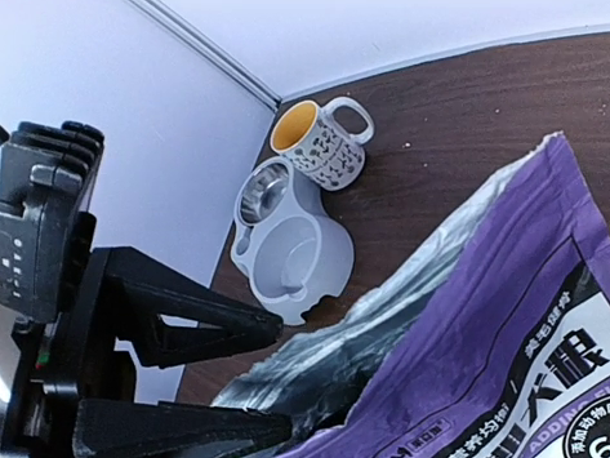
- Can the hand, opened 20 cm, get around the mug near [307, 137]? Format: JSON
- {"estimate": true}
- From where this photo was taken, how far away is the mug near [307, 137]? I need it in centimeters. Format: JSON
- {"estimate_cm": 55}
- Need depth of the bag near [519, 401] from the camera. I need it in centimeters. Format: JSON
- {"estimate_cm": 18}
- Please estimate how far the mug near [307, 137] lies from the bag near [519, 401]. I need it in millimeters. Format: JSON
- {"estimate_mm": 463}
